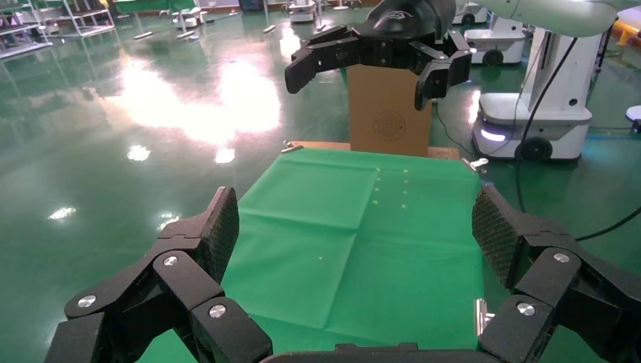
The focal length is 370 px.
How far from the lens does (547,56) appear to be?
233.3 cm

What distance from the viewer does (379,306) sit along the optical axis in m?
0.702

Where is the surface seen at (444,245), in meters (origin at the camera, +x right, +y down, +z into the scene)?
(0.284, 0.146, 0.834)

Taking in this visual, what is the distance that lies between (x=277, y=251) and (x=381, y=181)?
385 millimetres

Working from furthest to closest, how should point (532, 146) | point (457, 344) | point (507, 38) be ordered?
point (507, 38)
point (532, 146)
point (457, 344)

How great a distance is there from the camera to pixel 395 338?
64.3cm

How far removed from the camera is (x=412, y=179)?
106.5 cm

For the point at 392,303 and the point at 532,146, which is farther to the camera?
the point at 532,146

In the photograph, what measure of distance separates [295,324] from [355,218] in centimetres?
33.2

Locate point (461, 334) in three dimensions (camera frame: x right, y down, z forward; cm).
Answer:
(25.0, 27.1, 64.2)

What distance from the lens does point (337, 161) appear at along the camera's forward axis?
3.763ft

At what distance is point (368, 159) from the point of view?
3.805 ft

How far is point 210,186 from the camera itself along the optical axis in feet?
9.478

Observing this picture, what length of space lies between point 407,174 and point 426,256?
13.36 inches

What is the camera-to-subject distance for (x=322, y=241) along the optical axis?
0.855 m

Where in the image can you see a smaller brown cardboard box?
(390, 123)

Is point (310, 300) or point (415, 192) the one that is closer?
point (310, 300)

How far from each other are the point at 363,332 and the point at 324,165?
22.81 inches
